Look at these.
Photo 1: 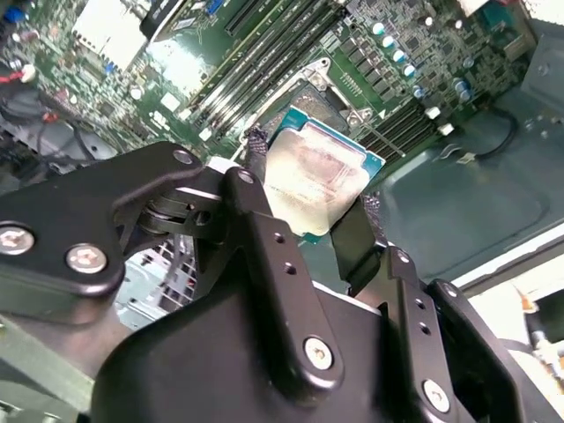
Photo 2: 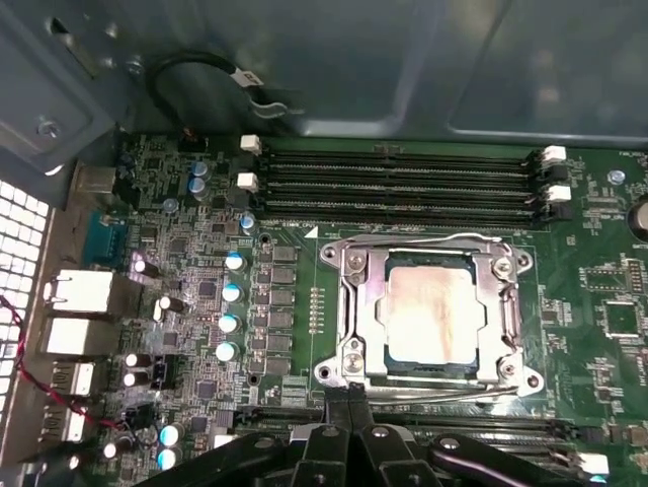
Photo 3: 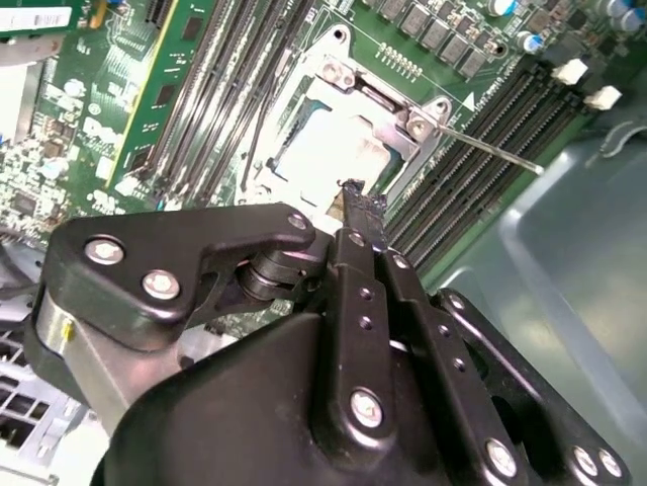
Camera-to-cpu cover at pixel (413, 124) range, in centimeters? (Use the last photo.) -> 18.2
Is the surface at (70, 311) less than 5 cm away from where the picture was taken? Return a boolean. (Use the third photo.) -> false
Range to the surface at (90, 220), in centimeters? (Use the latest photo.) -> 7.6
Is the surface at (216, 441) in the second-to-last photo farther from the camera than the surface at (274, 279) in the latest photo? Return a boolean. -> true
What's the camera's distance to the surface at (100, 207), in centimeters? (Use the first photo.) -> 7.2
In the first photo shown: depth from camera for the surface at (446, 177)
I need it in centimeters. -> 27.8
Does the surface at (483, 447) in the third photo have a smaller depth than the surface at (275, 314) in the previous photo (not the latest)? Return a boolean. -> true
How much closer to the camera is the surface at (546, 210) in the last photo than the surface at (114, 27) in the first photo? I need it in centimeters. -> 6.7
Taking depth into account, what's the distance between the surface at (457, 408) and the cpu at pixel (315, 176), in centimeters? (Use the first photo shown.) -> 9.2
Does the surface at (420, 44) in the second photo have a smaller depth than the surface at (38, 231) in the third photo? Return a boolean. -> true
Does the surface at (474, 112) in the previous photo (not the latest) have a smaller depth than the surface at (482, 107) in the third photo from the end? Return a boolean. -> true
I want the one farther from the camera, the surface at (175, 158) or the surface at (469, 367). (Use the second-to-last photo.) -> surface at (175, 158)
